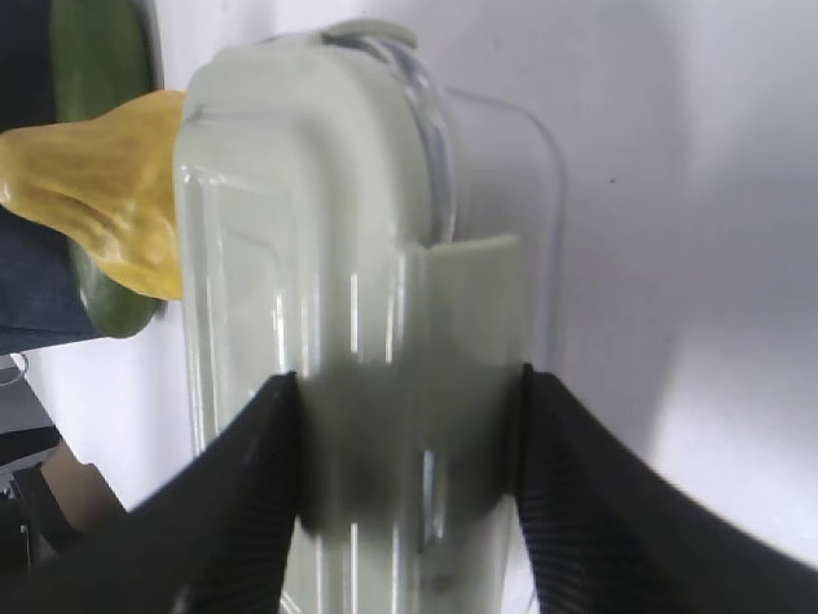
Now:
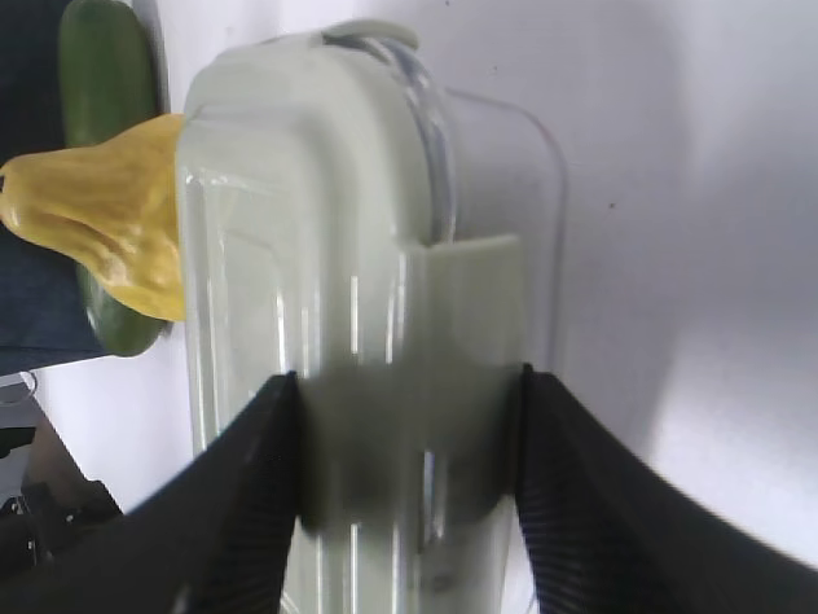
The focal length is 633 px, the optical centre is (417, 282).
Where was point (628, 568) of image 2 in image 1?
on the gripper
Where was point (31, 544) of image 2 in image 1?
[24, 528]
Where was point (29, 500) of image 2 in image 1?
[21, 484]
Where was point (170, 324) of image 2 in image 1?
[164, 304]
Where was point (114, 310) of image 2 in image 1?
[108, 289]
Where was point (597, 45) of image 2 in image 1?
[601, 19]
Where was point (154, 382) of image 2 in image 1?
[147, 364]
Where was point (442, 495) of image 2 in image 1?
moved
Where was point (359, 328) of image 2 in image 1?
moved
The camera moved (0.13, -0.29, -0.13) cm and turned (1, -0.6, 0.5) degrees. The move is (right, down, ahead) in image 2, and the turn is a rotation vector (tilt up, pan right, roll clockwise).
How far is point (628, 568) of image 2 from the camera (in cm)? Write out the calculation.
Match in image 1: it moves with the camera, so can't triangulate
Estimated depth ≈ 6.5 cm
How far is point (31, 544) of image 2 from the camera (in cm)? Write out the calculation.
Match in image 1: (24, 528)
Lens distortion: small
With the camera's turn undone = (24, 528) rotated by (-1, 0.6, -0.5) degrees = (33, 543)
Parallax in x = 33 − 31 = 2 px, too small to triangulate
Estimated depth ≈ 68.3 cm
